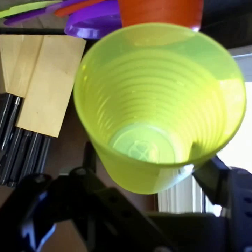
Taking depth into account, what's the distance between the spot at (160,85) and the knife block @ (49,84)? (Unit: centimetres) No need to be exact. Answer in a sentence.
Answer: As the crow flies, the spot at (160,85) to the knife block @ (49,84) is 41 centimetres.
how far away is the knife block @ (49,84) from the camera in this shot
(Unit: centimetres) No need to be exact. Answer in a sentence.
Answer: From the lens, the knife block @ (49,84) is about 53 centimetres away.
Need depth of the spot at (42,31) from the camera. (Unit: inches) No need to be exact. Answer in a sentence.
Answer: The spot at (42,31) is at a depth of 20 inches.
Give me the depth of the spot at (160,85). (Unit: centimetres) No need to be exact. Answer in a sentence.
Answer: In camera coordinates, the spot at (160,85) has a depth of 17 centimetres.
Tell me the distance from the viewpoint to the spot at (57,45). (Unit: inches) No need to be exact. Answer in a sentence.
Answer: The range from the camera to the spot at (57,45) is 21 inches.
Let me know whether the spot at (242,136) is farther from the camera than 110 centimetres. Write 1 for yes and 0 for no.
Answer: 0
